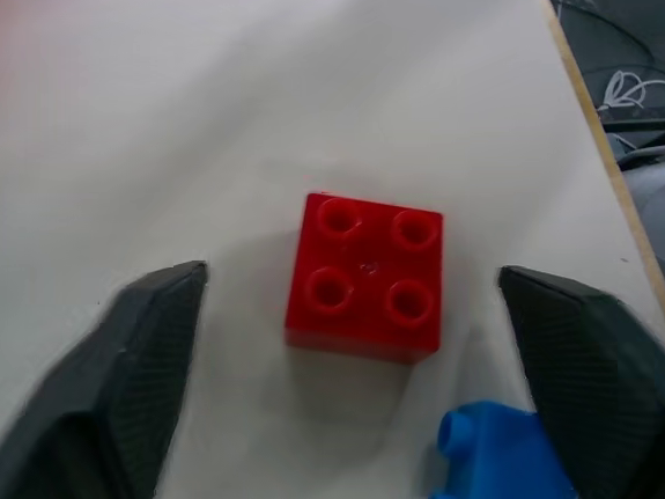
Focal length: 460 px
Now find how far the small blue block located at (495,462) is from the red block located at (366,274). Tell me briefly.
Around 43mm, point to point.
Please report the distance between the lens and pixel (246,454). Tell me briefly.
96mm.
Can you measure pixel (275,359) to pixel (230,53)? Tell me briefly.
~95mm
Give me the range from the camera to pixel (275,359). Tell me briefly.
105mm, roughly.
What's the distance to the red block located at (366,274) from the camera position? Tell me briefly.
Around 94mm.
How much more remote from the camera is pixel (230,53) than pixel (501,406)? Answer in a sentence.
Depth difference is 50mm.
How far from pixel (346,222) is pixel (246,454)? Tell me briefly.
Approximately 54mm.
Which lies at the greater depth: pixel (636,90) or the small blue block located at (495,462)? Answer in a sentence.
My answer is pixel (636,90).
